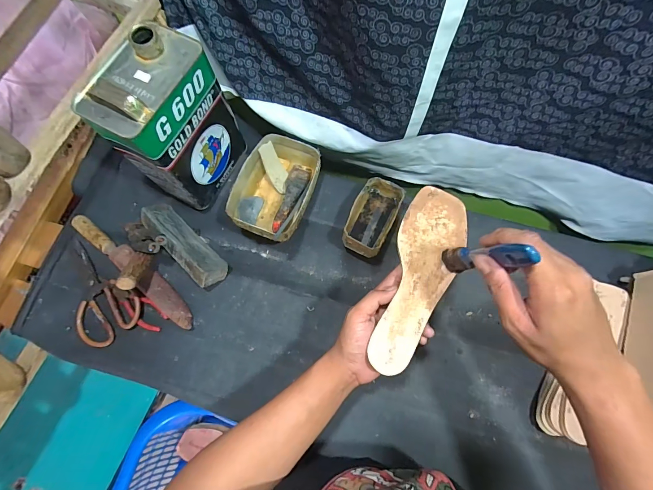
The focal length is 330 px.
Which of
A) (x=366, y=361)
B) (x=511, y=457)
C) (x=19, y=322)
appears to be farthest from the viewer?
(x=19, y=322)

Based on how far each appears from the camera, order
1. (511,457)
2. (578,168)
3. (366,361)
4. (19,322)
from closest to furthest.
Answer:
(366,361), (511,457), (19,322), (578,168)

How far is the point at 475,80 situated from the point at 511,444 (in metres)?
0.602

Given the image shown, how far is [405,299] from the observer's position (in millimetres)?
396

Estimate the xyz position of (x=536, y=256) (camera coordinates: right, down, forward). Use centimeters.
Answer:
(15.4, 0.9, 24.1)

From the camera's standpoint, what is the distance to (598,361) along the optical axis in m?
0.265

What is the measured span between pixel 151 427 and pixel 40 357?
294 mm

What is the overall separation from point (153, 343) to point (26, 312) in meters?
0.242

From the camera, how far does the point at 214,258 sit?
572mm

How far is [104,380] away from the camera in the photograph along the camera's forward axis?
2.649 ft

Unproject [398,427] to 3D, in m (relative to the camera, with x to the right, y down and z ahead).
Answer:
(0.113, 0.288, 0.515)

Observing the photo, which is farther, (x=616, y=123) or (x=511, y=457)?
(x=616, y=123)

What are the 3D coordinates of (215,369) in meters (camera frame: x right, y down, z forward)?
(-0.183, 0.206, 0.541)

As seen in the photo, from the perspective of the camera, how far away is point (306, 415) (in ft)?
1.220

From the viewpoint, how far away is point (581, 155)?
665mm

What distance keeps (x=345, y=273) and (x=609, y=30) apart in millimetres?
527

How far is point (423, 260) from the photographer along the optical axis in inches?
16.21

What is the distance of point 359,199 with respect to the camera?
1.900 ft

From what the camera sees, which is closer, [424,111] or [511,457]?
[511,457]

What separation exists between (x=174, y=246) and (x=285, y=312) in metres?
0.223

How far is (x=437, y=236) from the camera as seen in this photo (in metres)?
0.417

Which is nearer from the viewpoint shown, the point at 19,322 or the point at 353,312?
the point at 353,312

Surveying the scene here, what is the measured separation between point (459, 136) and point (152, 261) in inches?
27.01
